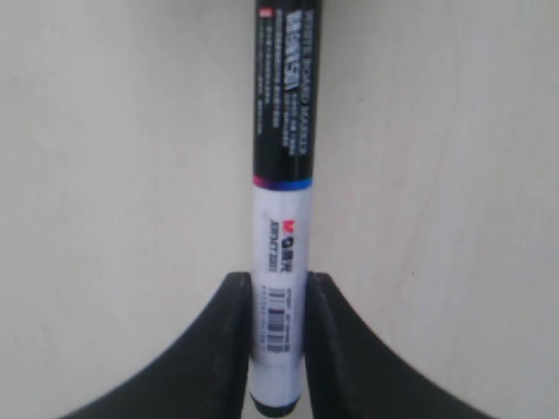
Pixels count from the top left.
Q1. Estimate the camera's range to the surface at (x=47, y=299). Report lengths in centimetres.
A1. 17.3cm

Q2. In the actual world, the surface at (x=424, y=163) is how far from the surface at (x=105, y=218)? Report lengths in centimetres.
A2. 11.1cm

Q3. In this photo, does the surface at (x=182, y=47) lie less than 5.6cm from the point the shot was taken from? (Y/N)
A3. N

